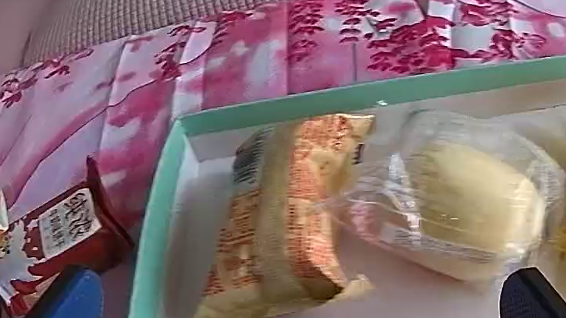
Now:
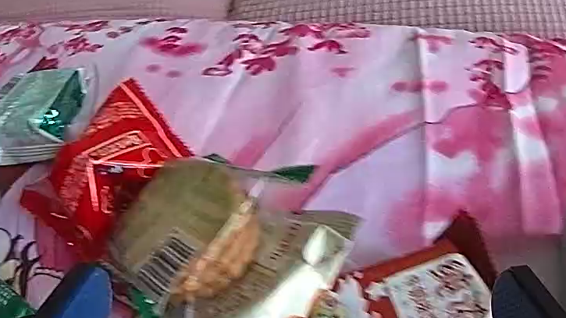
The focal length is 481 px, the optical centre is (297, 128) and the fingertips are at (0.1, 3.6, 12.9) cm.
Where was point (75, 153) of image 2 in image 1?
out of view
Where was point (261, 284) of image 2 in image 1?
out of view
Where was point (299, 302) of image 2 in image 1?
out of view
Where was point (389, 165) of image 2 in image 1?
[77, 144]
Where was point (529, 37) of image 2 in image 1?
[222, 13]
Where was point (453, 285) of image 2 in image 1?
[75, 209]
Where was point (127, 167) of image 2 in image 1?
out of view
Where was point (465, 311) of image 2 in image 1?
[79, 224]
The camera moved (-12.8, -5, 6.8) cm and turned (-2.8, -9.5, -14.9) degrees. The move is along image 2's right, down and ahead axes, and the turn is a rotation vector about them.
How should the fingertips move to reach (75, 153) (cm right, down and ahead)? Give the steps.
Same point in image 1: out of view, so can't triangulate
Estimated depth ≈ 17.8 cm
Right of the camera ≈ -8.9 cm
Down from the camera ≈ 1.0 cm
Offset = (right, down, depth) - fingertips = (-8.9, 1.0, 17.8) - (0.1, 3.6, 12.9) = (-9.0, -2.6, 4.9) cm
Is that point where the fingertips would close? no
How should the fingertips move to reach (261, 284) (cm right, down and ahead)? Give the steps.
Same point in image 1: out of view, so can't triangulate
Estimated depth ≈ 14.8 cm
Right of the camera ≈ -1.2 cm
Down from the camera ≈ 5.0 cm
Offset = (right, down, depth) - fingertips = (-1.2, 5.0, 14.8) - (0.1, 3.6, 12.9) = (-1.3, 1.4, 1.9) cm
Is that point where the fingertips would close? maybe
